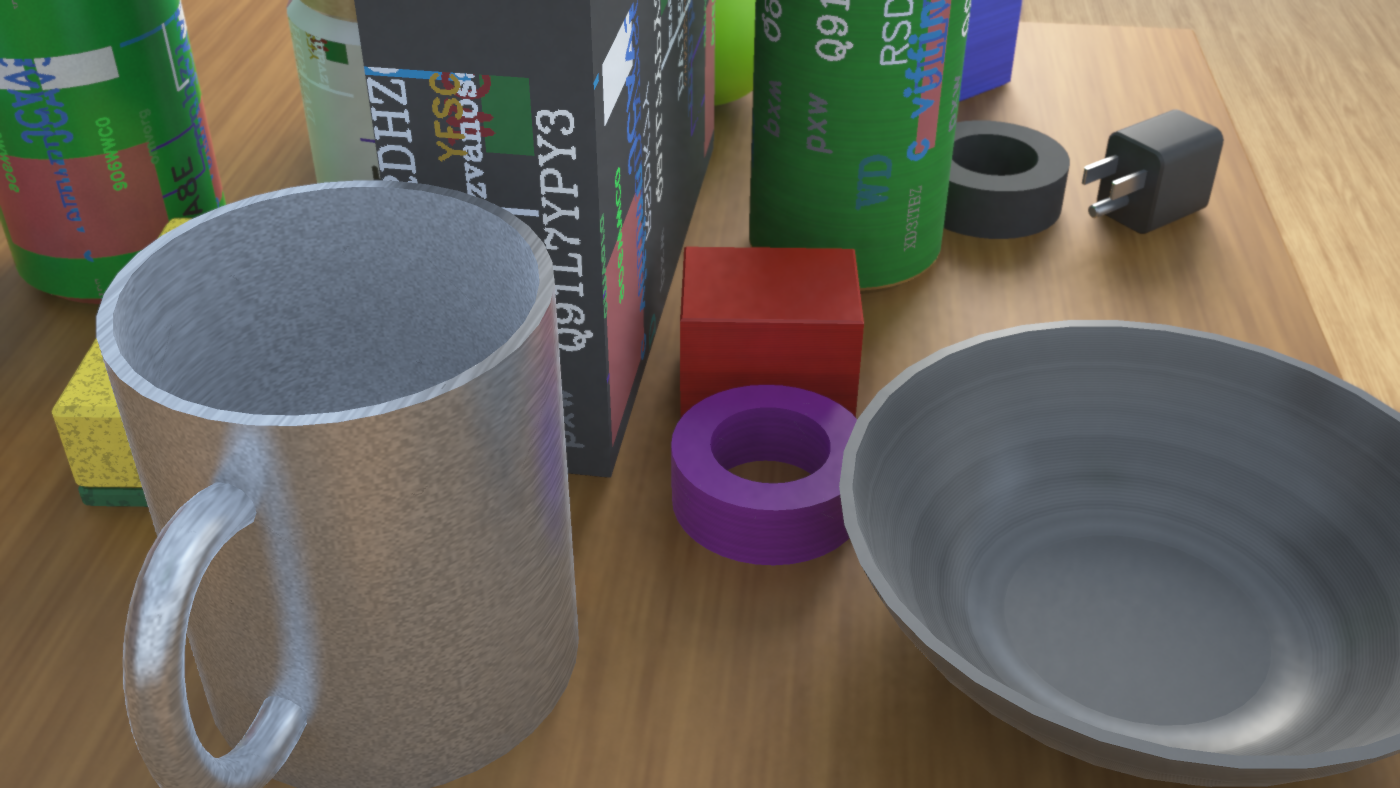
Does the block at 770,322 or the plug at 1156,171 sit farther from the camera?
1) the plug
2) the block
1
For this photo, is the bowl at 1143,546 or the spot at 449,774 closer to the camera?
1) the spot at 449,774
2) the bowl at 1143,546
1
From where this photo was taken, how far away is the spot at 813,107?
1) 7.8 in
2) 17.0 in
2
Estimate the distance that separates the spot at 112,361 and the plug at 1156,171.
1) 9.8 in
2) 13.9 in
2
